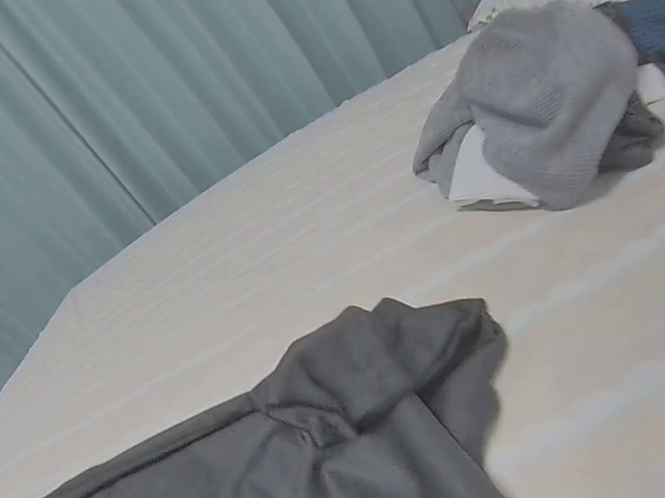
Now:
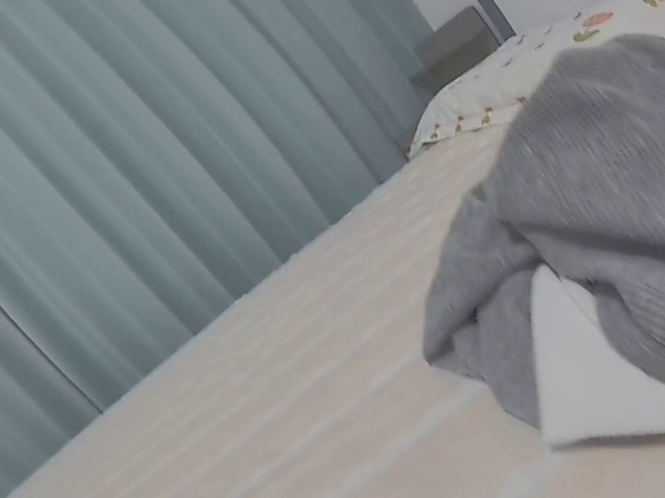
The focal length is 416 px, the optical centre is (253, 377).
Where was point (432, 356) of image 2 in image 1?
[417, 171]
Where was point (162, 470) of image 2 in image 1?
[229, 239]
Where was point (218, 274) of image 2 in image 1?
[269, 106]
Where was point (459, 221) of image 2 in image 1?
[446, 93]
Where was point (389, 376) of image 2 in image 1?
[391, 180]
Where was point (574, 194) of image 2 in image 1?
[486, 87]
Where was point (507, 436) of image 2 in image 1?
[438, 205]
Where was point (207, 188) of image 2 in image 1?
[272, 28]
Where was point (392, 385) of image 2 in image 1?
[390, 184]
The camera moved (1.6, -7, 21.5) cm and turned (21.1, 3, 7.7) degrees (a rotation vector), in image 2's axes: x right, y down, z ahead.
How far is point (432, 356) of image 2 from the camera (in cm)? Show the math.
In image 1: (417, 171)
Lens distortion: too large to triangulate
Depth by eye ≈ 25.8 cm
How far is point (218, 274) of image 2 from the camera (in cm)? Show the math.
In image 1: (269, 106)
Lens distortion: too large to triangulate
Depth by eye ≈ 126.0 cm
